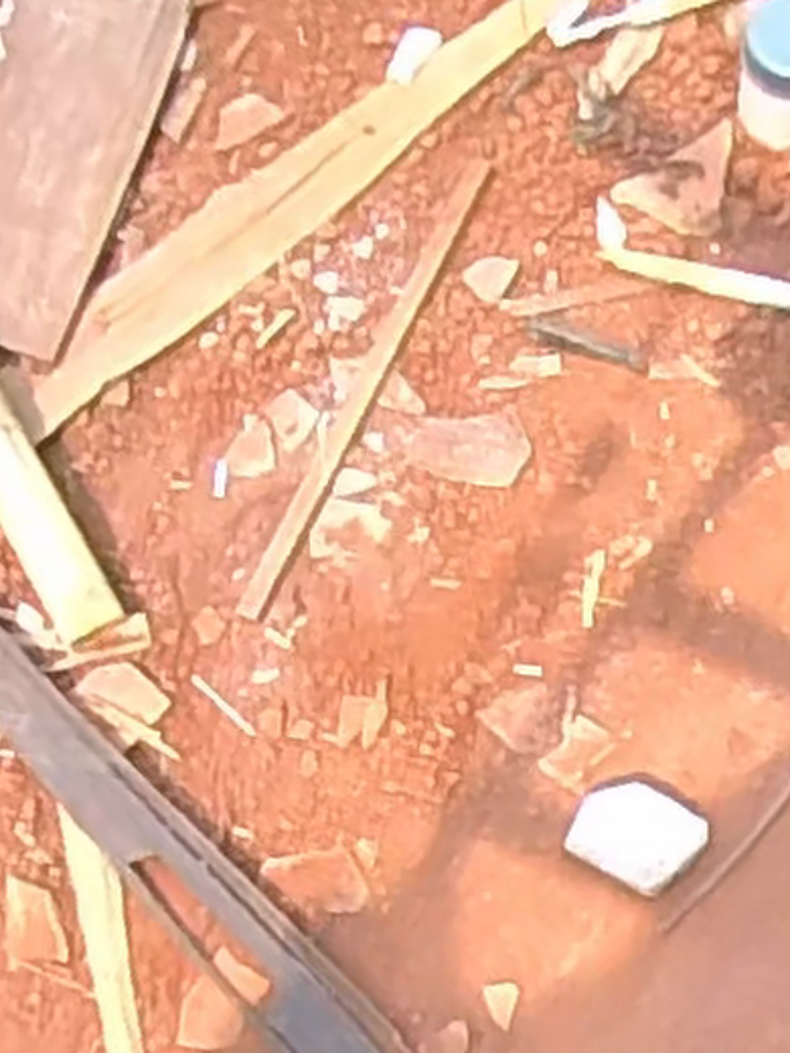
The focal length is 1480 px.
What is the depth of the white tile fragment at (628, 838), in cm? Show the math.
Endpoints: (581, 801), (690, 865)
Physical span ≈ 10.3 cm
Span in the image = √((690 − 581)² + (865 − 801)²) = 126 px
Depth = focal length × physical span ÷ span in the image = 1480 × 10.3 ÷ 126 = 121.0 cm
